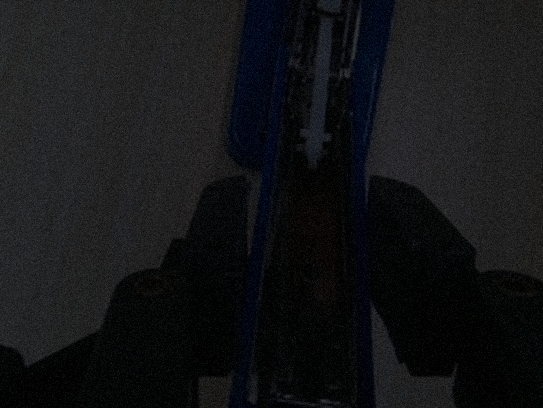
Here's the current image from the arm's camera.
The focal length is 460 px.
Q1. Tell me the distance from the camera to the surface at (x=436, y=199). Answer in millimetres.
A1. About 166 millimetres.

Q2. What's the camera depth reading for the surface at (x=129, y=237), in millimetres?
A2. About 152 millimetres.

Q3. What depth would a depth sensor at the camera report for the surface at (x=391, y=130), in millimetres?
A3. About 171 millimetres.

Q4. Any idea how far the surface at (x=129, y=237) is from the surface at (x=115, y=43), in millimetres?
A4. About 73 millimetres.

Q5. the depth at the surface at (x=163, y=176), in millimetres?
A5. About 158 millimetres.

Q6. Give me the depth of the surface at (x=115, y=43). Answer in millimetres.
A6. About 169 millimetres.

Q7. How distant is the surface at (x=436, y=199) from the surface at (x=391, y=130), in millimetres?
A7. About 30 millimetres.

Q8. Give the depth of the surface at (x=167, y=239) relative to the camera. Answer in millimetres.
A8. About 153 millimetres.

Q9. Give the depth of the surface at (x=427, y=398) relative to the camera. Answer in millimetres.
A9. About 148 millimetres.

